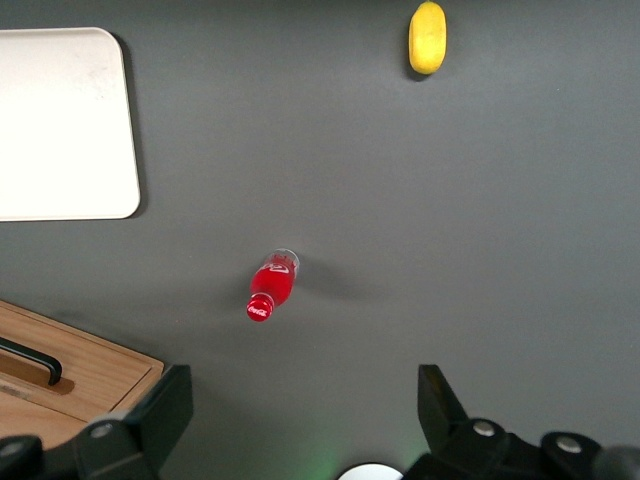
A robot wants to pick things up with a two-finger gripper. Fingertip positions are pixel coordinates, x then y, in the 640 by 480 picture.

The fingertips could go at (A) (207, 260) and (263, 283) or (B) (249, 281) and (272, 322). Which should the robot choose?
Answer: B

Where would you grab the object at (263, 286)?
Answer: [[245, 293], [280, 309]]

